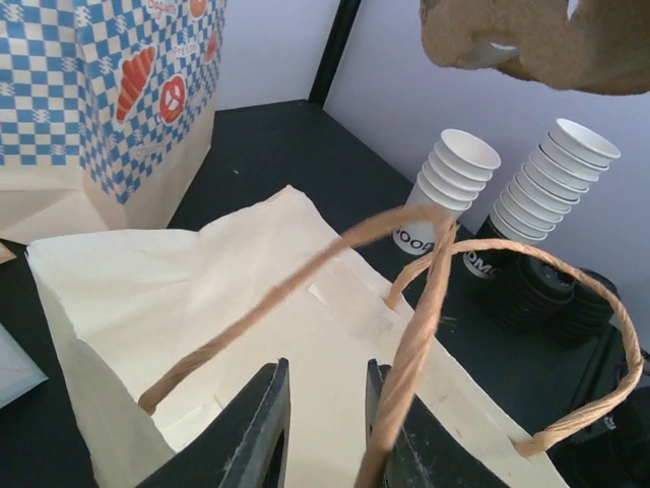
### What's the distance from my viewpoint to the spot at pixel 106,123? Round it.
The spot at pixel 106,123 has a depth from the camera of 12 inches.

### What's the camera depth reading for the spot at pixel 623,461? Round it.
The spot at pixel 623,461 appears at a camera distance of 16 inches.

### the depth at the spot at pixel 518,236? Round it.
From the viewpoint of this photo, the spot at pixel 518,236 is 22 inches away.

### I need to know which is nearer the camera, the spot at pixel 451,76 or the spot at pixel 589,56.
Between the spot at pixel 451,76 and the spot at pixel 589,56, the one more in the foreground is the spot at pixel 589,56.

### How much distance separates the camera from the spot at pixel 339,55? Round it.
From the viewpoint of this photo, the spot at pixel 339,55 is 33 inches away.

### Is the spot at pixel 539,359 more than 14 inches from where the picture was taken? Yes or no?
yes

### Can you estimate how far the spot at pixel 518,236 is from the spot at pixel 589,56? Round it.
A straight line from the spot at pixel 589,56 to the spot at pixel 518,236 would be 20 inches long.

